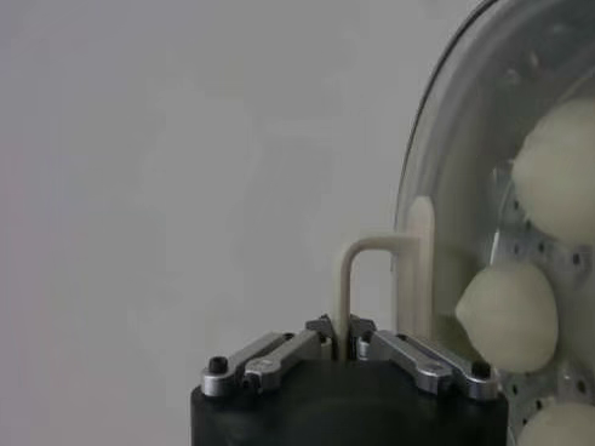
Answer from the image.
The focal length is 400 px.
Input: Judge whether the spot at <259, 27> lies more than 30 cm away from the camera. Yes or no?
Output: Yes.
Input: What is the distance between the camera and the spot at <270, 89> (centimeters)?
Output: In this image, the depth of the spot at <270, 89> is roughly 51.4 cm.
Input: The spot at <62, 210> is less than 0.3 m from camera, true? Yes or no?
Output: No.
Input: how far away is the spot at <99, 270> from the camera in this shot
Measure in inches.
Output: From the lens, the spot at <99, 270> is about 19.9 in away.
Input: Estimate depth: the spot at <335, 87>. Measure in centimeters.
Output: From the lens, the spot at <335, 87> is about 51.5 cm away.
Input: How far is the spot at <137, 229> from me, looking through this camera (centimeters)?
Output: The depth of the spot at <137, 229> is 50.7 cm.
